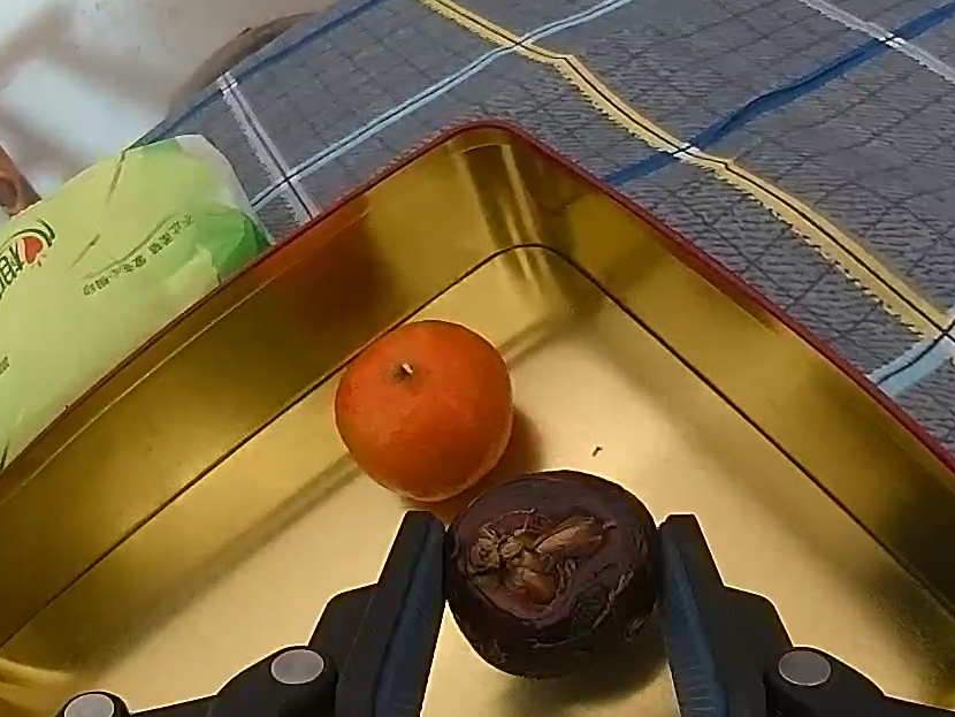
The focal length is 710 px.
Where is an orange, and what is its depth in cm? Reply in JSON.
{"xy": [423, 409], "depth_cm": 14.3}
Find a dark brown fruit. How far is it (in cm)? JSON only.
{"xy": [550, 572], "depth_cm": 12.2}
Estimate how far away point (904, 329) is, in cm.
16.3
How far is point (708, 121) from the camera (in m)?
0.225
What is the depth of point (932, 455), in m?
0.098
